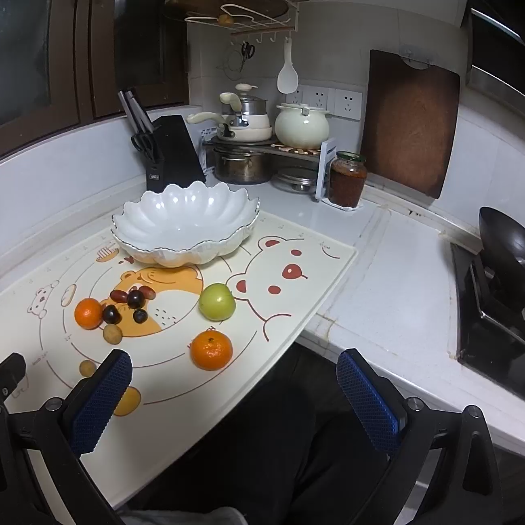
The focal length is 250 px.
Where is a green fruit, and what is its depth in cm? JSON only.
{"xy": [217, 305], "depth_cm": 30.8}
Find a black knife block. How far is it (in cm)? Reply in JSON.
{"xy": [177, 164], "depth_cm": 60.9}
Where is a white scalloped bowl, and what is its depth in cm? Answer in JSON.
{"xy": [177, 226], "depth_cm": 52.0}
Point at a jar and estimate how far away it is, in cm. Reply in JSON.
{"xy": [347, 168], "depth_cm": 54.8}
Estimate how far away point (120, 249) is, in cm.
47.3
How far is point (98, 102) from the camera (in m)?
0.486
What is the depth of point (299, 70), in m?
0.566
